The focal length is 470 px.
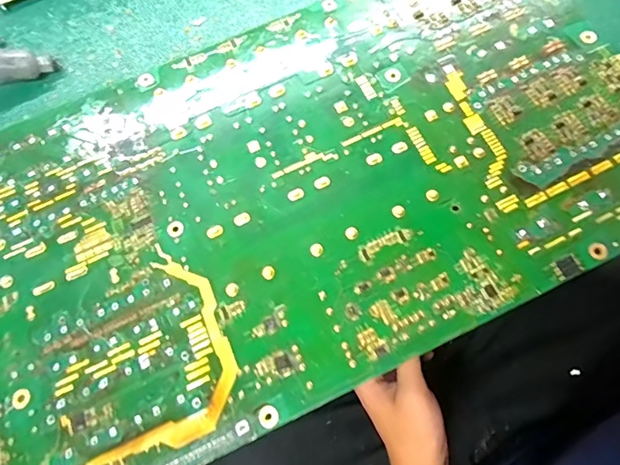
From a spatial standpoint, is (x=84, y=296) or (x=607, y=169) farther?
(x=84, y=296)

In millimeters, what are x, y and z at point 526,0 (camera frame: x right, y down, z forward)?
(120, -128, 242)

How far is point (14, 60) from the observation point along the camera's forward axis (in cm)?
29.8

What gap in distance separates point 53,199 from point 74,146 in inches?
1.19

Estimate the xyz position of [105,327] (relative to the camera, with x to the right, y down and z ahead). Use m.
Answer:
(-0.090, 0.042, 0.220)

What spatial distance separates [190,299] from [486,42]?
19.8 centimetres

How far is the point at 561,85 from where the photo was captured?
22.1 centimetres

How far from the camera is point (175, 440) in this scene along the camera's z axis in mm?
200

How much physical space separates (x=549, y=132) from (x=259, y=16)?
0.209 meters

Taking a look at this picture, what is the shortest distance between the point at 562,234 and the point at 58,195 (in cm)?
24.3

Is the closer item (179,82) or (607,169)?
(607,169)

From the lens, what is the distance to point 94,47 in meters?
0.319

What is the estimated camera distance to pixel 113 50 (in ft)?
1.041

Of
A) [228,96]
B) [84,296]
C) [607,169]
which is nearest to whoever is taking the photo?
[607,169]

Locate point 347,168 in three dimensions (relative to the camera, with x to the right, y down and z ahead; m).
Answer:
(0.019, -0.032, 0.227)

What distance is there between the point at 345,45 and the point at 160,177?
121mm

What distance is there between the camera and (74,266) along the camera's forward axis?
0.232 meters

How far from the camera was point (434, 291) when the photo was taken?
20.2 cm

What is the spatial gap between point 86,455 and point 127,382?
31mm

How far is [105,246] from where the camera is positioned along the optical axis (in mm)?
233

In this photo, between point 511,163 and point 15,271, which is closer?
point 511,163

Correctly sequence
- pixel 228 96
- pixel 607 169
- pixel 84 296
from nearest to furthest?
pixel 607 169 < pixel 84 296 < pixel 228 96

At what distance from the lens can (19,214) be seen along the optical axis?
245 mm
